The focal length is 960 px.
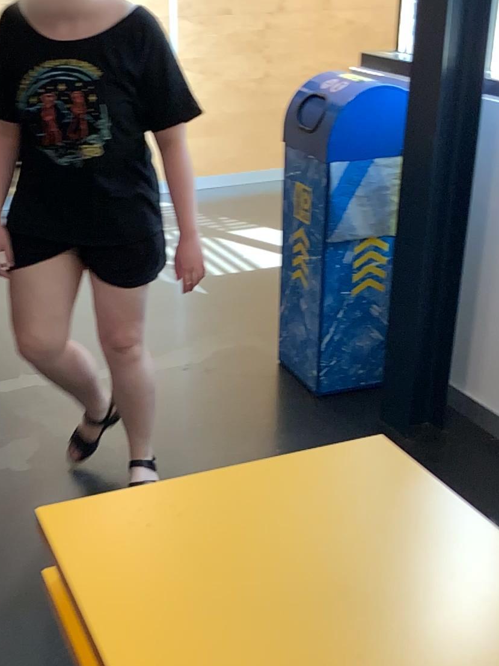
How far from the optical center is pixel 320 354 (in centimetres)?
351

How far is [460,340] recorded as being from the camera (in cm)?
338

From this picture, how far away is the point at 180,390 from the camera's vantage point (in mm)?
3542

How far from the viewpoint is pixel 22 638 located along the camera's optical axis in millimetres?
2247

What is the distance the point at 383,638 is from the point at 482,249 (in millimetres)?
2413

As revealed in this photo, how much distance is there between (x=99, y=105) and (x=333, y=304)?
1312 millimetres

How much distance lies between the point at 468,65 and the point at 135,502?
209 centimetres

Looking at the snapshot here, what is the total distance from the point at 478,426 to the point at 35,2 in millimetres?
1962

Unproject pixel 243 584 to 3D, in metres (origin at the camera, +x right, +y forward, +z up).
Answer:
(-0.01, 1.03, -0.27)

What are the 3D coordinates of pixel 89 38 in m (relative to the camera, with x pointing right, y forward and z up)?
(-0.39, 2.40, 0.73)

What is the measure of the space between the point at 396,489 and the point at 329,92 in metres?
2.25

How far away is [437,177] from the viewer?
9.68ft

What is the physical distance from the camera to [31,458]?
10.0 feet

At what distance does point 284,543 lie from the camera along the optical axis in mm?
1105

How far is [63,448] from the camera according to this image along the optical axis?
10.1ft

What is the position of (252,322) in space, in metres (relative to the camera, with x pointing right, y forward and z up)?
(0.01, 4.19, 0.04)

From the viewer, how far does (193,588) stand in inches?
40.2
